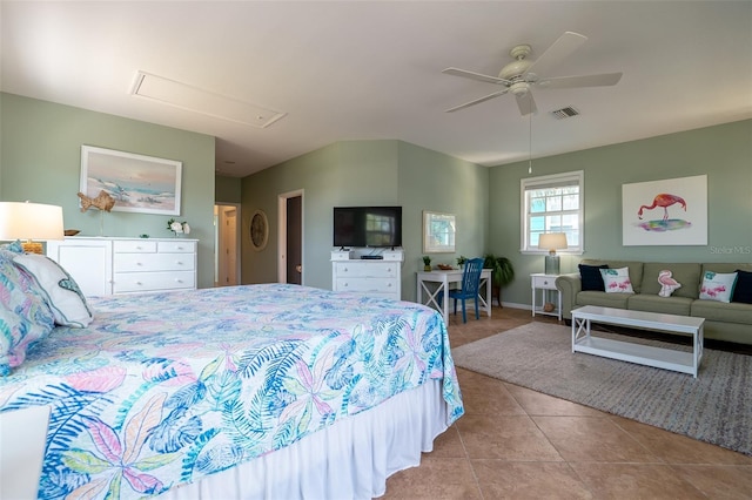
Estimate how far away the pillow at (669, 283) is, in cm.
405.1
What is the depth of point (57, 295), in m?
1.303
